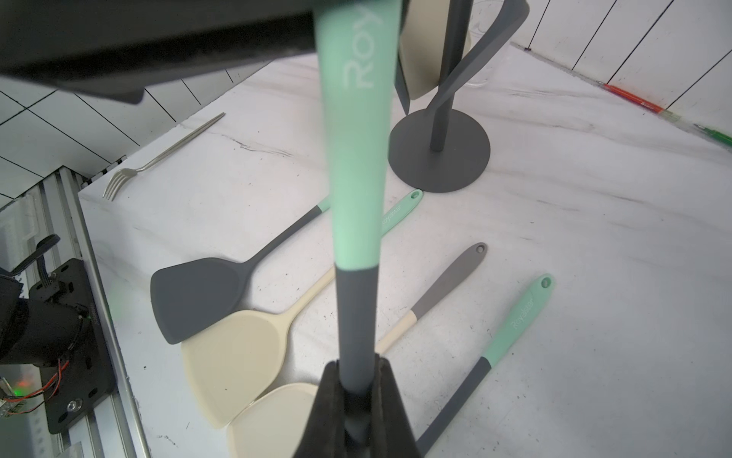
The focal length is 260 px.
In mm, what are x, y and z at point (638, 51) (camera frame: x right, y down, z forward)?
(379, -221, 341)

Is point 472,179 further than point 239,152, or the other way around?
point 239,152

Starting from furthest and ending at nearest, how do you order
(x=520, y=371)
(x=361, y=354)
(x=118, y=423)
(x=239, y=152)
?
(x=239, y=152)
(x=118, y=423)
(x=520, y=371)
(x=361, y=354)

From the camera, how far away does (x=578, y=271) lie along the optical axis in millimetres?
275

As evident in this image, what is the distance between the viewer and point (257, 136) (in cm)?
42.7

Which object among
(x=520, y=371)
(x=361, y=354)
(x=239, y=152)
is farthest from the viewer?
(x=239, y=152)

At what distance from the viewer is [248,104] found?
0.462m

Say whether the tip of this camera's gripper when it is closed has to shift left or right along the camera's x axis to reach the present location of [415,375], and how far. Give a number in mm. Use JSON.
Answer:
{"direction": "right", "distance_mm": 60}

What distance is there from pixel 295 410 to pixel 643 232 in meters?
0.413

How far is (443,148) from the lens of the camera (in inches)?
13.94

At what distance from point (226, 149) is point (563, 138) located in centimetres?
50.1

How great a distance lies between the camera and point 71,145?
0.452 meters

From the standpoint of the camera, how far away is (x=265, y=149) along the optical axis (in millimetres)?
413

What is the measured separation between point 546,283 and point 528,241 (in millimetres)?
46

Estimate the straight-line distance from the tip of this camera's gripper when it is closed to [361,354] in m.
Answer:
0.028

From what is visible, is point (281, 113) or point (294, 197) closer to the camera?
point (294, 197)

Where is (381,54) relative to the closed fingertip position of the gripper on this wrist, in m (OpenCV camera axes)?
(0.003, -0.076, -0.055)

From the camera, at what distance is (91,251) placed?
383 millimetres

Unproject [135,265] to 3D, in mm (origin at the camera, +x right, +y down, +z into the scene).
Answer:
(-312, 48, 361)

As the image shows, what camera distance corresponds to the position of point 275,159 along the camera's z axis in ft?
1.316

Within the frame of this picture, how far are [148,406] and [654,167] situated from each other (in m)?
0.645

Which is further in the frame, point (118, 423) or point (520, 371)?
point (118, 423)

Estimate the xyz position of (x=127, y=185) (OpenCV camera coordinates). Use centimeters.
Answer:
(-38.2, -6.8, 42.7)

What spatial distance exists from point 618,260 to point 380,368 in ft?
1.091

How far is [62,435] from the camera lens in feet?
0.934

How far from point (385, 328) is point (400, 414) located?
0.727 feet

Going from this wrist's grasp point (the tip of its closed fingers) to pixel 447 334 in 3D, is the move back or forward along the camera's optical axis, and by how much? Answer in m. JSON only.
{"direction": "forward", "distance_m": 0.175}
